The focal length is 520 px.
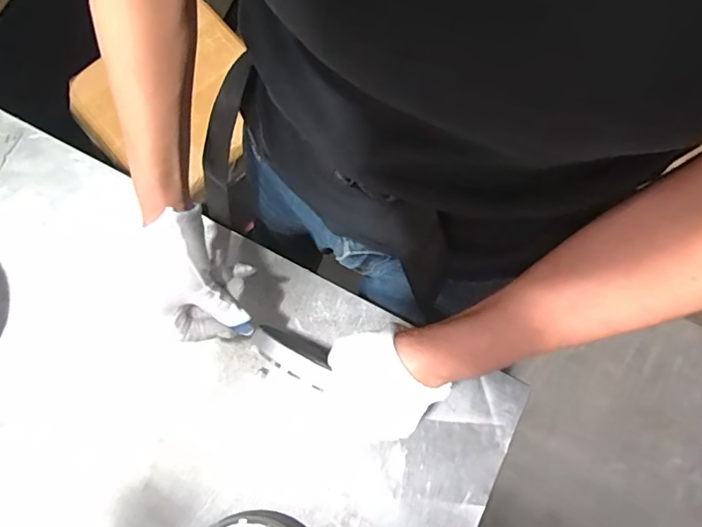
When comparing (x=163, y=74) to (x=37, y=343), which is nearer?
(x=163, y=74)

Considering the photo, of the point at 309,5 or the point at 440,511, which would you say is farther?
the point at 440,511

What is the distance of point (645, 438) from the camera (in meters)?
1.440

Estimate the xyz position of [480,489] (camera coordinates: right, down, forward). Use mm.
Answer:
(125, 230, 564)

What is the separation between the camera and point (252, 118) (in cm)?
41.7

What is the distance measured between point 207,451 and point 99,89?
64.3cm

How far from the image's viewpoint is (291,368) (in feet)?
1.469

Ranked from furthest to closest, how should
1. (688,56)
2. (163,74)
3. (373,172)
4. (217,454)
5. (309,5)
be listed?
(217,454) → (163,74) → (373,172) → (309,5) → (688,56)

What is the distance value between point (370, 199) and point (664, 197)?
0.165m

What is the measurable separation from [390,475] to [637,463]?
44.42 inches

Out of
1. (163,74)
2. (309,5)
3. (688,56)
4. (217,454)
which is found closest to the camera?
(688,56)

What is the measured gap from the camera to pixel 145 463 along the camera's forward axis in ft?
1.672

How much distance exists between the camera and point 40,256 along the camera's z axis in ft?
1.859

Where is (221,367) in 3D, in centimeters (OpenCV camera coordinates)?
(-14.2, 11.2, 54.4)

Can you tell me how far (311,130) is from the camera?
0.319 meters

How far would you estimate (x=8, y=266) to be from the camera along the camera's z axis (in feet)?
1.797

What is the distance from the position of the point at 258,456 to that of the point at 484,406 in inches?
9.61

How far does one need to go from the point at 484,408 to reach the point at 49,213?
541mm

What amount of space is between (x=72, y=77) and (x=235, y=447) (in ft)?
2.370

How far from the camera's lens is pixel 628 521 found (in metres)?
1.403

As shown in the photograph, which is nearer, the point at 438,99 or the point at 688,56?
the point at 688,56

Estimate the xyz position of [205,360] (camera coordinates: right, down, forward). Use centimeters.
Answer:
(-16.4, 10.7, 55.6)

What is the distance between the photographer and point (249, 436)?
0.539 metres
